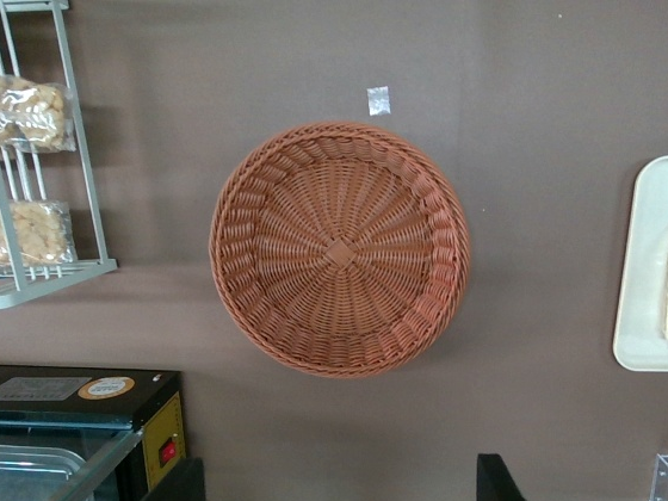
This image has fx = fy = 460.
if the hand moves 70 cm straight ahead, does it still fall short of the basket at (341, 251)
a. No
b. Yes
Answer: a.
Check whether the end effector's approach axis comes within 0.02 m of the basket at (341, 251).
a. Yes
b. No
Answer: b.
